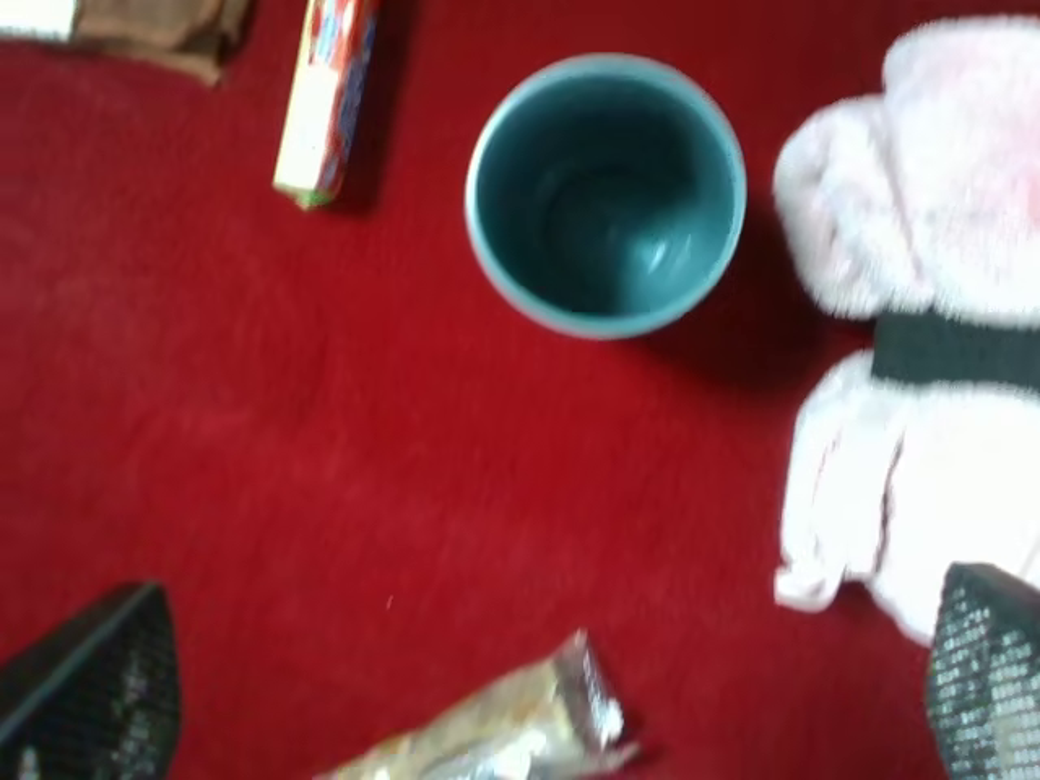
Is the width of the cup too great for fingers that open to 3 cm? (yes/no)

yes

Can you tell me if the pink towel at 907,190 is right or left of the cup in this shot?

right

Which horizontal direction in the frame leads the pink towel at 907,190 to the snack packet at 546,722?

left

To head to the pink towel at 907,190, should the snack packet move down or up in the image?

up

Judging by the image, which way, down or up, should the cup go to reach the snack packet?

down

